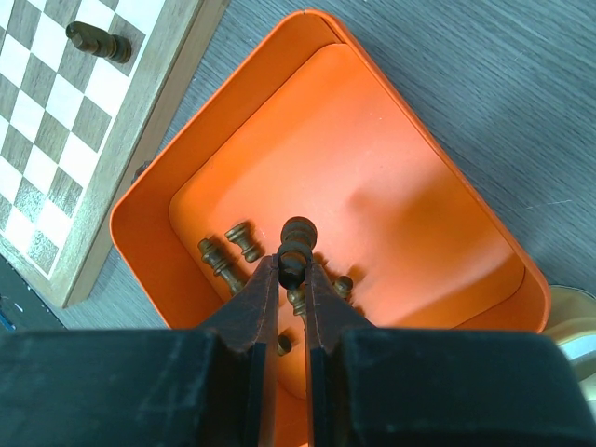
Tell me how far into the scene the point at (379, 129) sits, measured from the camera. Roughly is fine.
22 centimetres
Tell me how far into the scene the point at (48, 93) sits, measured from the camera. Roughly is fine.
27 centimetres
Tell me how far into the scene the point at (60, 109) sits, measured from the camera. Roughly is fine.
27 centimetres
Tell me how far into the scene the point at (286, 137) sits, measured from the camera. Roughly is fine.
24 centimetres
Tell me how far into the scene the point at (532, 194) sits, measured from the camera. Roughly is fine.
20 centimetres
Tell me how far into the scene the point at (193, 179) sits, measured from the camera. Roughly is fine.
26 centimetres
